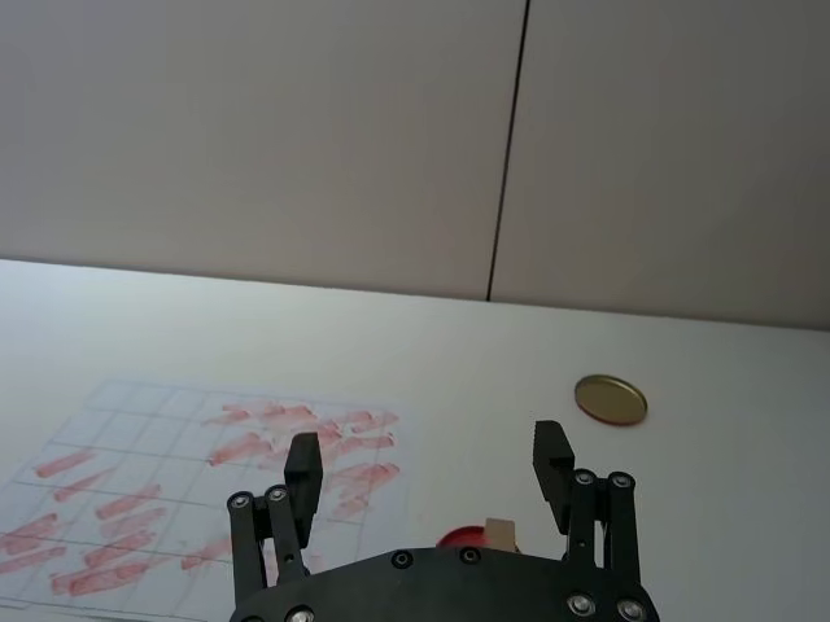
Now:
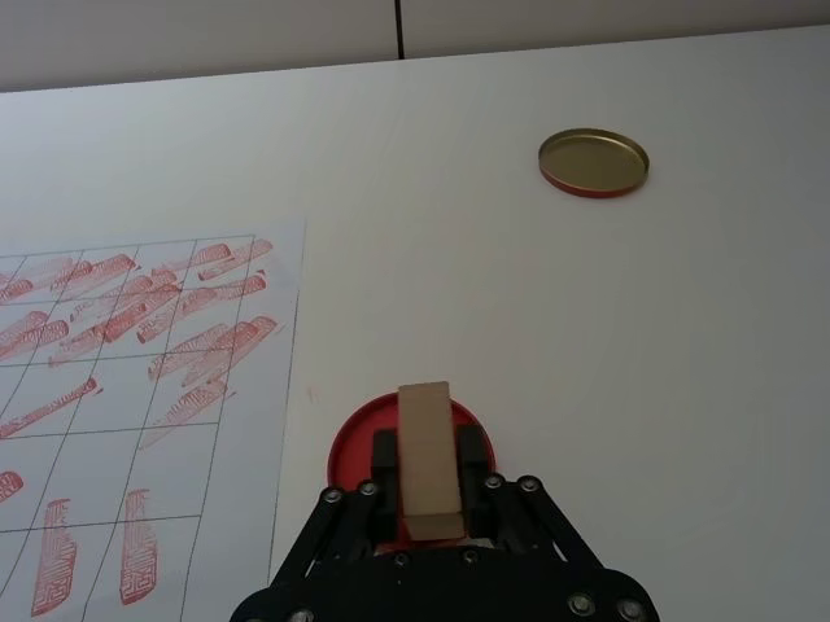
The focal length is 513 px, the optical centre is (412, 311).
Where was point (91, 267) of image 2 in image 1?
[284, 410]
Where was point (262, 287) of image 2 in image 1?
[391, 444]
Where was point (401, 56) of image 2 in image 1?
[488, 298]
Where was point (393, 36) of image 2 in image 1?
[485, 284]
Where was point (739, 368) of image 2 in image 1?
[691, 555]
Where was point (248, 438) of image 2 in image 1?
[380, 537]
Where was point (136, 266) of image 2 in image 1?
[313, 415]
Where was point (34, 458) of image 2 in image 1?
hidden
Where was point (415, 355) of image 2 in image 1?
[485, 506]
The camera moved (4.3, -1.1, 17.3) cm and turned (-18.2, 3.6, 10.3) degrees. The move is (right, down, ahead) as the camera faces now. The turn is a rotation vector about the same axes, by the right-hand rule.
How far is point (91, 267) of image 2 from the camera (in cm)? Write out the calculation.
Same point in image 1: (284, 410)
Lens distortion: small
With the camera's turn undone = (284, 410) rotated by (18.2, -3.6, -10.3) degrees = (257, 271)
Parallax in x = 257 − 91 = 166 px
Pixels from centre = 257 − 412 = -155 px
Depth = (focal length × move right − pixels from centre × move ahead) / parallax = (513 × 4.3 − (-155) × 17.3) / 166 = (2205.9 − (-2681.5)) / 166 = 4887.4 / 166 = 29.4 cm
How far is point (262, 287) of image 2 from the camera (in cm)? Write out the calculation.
Same point in image 1: (391, 444)
Lens distortion: small
With the camera's turn undone = (391, 444) rotated by (18.2, -3.6, -10.3) degrees = (369, 284)
Parallax in x = 369 − 262 = 107 px
Pixels from centre = 369 − 412 = -43 px
Depth = (focal length × move right − pixels from centre × move ahead) / parallax = (513 × 4.3 − (-43) × 17.3) / 107 = (2205.9 − (-743.9)) / 107 = 2949.8 / 107 = 27.6 cm
